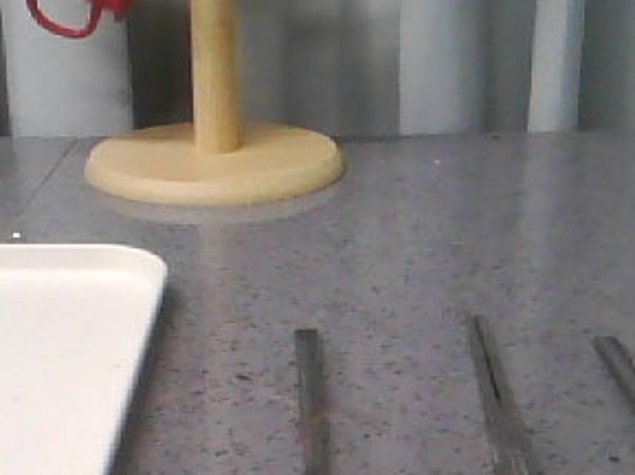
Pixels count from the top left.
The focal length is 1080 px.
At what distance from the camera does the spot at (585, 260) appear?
490 millimeters.
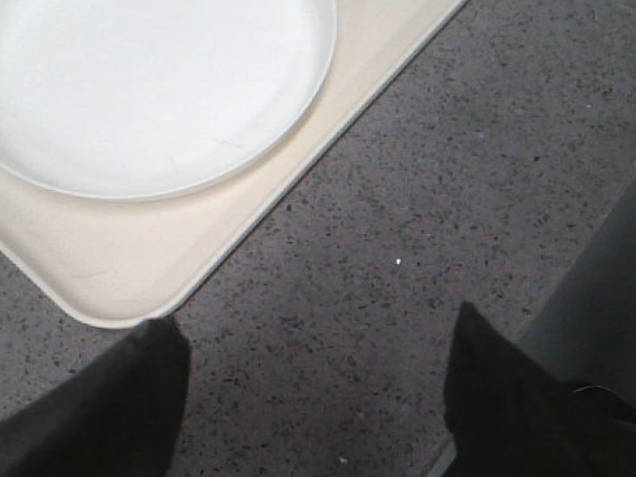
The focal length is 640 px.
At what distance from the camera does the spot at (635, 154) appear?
291 millimeters.
